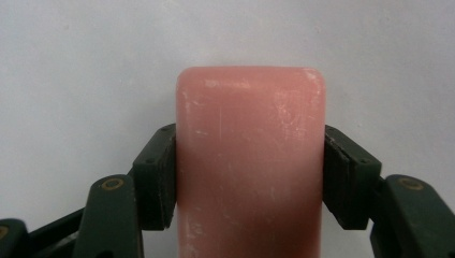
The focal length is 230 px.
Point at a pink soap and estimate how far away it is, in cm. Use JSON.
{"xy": [251, 109], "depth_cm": 7.4}
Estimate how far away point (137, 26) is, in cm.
10.4
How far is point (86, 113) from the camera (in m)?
0.107
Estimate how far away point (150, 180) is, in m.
0.067
